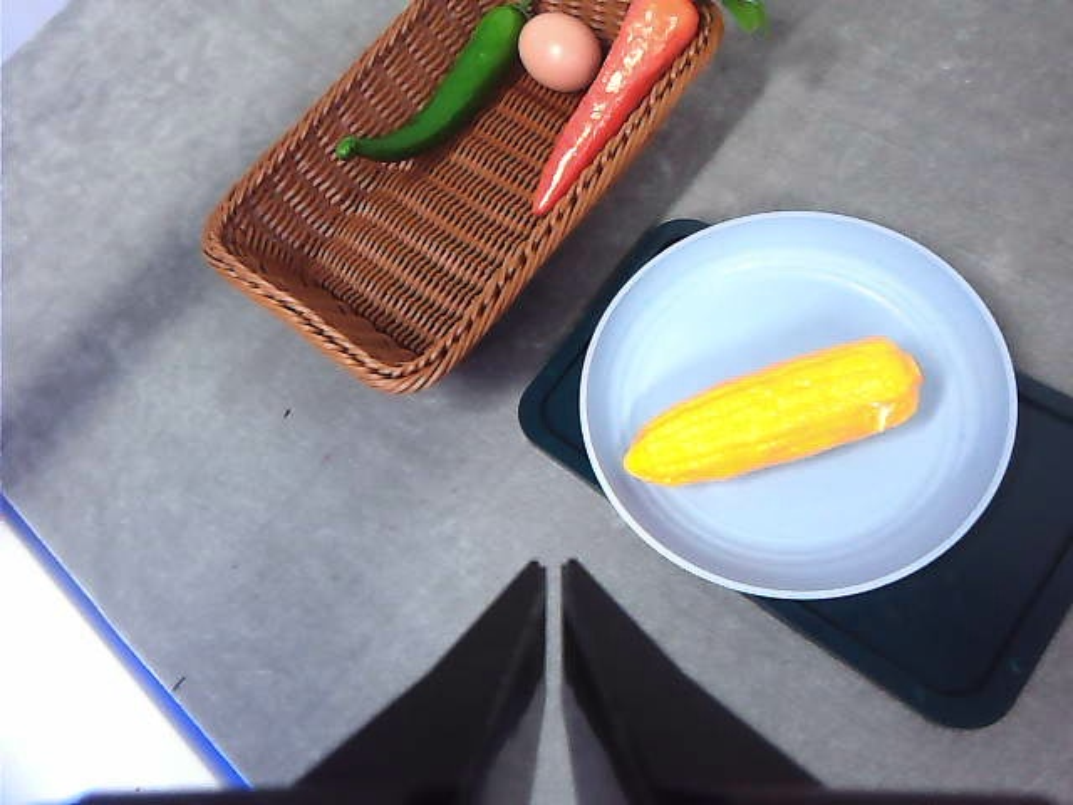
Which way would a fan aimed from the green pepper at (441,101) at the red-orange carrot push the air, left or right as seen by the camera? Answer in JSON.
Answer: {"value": "right"}
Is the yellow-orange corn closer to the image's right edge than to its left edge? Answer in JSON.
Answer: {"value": "yes"}
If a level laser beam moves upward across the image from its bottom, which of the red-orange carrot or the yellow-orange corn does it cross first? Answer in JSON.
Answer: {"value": "the yellow-orange corn"}
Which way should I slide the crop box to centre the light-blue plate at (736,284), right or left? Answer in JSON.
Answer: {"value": "right"}
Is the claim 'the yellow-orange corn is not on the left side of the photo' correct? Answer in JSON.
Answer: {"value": "yes"}
